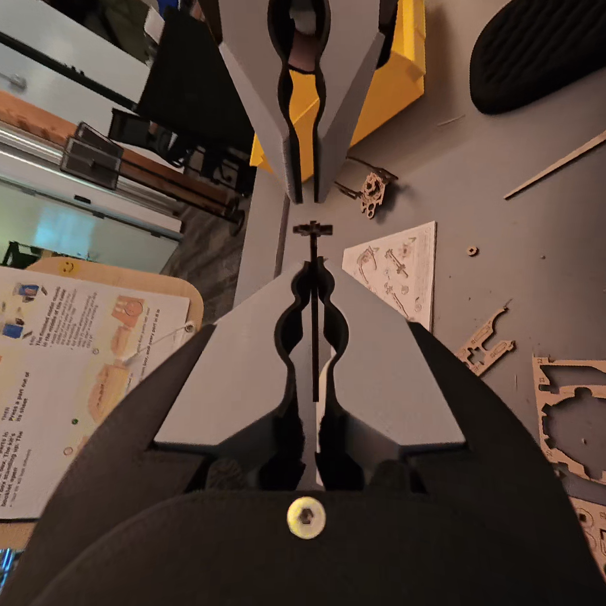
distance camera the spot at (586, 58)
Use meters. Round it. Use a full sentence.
From the lens, the spot at (586, 58) is about 0.25 meters away.
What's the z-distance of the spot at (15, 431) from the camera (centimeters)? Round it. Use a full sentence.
The spot at (15, 431) has a depth from the camera of 40 centimeters.
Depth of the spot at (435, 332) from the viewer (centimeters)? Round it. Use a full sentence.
Relative to the camera, the spot at (435, 332) sits at a depth of 32 centimeters.
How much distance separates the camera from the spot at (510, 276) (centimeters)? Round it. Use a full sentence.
The spot at (510, 276) appears at a camera distance of 27 centimeters.
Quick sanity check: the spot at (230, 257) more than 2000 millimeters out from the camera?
yep
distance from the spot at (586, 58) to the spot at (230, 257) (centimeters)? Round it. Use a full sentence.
The real-world distance between the spot at (586, 58) and the spot at (230, 257) is approximately 267 centimeters.
